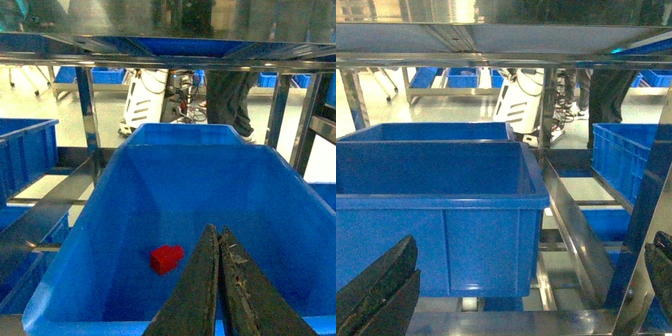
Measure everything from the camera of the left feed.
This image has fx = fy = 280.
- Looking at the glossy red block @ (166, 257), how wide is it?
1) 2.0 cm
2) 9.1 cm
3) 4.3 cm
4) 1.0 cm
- 3
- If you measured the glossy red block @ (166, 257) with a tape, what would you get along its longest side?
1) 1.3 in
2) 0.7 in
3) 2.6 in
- 3
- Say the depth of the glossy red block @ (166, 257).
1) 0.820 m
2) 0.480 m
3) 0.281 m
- 2
